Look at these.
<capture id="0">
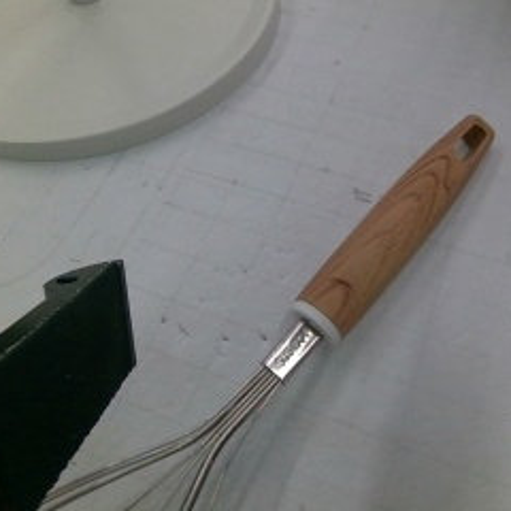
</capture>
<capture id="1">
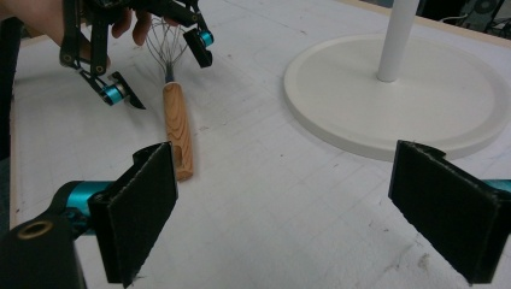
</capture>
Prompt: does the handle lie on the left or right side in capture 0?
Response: Right

